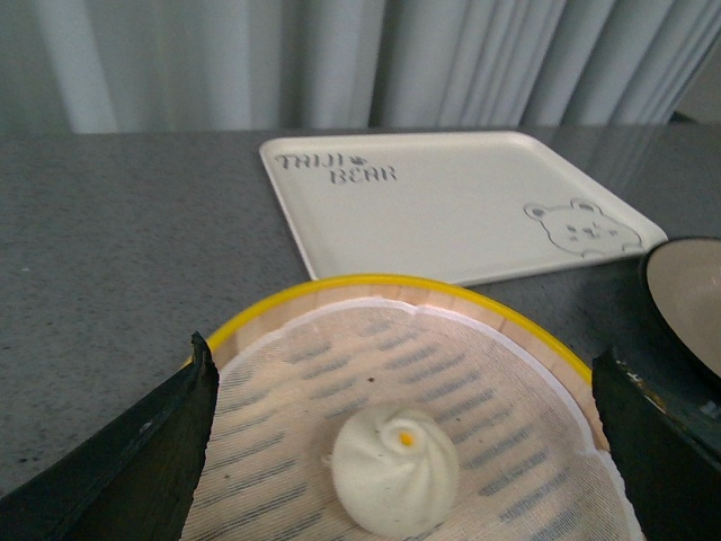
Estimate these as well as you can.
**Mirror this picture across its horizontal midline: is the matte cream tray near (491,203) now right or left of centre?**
Right

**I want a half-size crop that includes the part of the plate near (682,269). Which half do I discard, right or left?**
Left

